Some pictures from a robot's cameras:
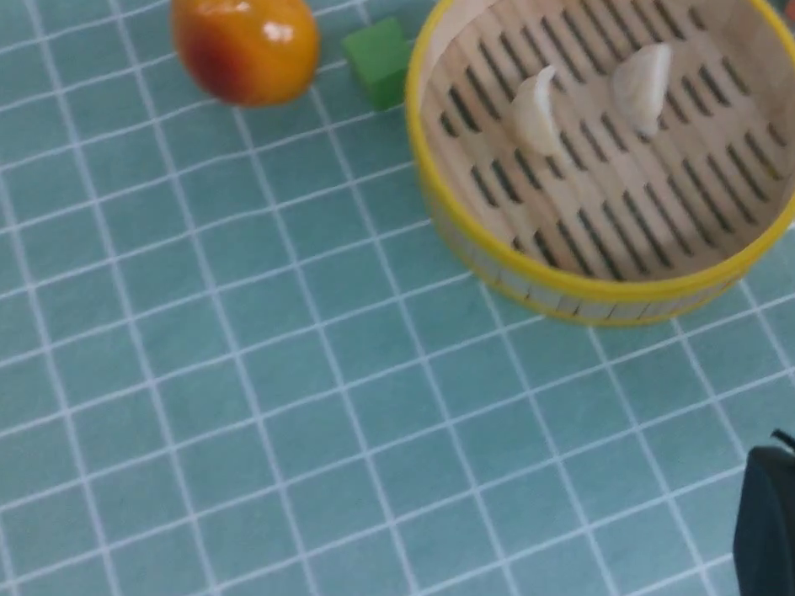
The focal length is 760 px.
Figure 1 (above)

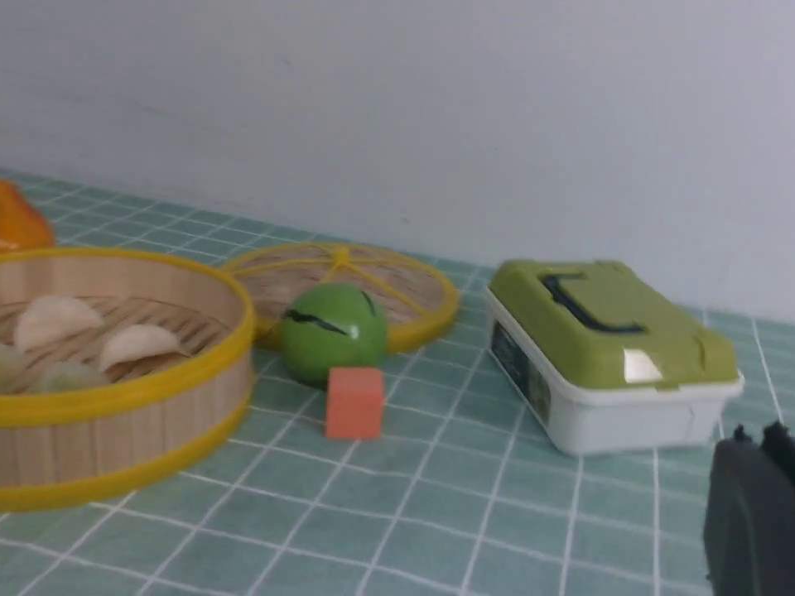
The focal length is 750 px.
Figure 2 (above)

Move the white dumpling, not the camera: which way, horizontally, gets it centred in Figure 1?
left
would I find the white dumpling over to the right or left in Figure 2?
left
